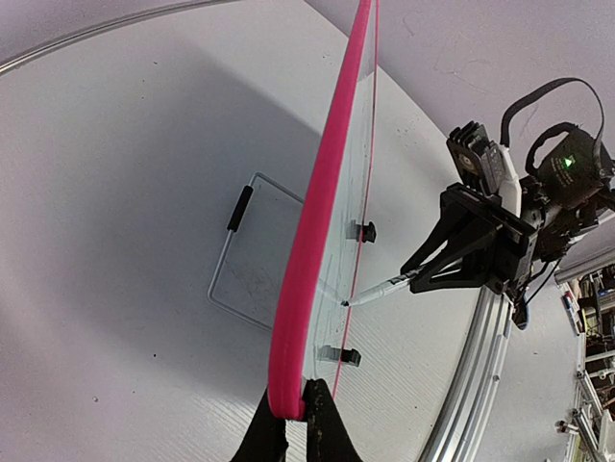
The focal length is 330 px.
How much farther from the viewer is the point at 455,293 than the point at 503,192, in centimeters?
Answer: ~24.3 centimetres
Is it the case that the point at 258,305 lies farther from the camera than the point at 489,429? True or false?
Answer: false
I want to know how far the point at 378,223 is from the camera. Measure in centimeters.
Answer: ~44.3 centimetres
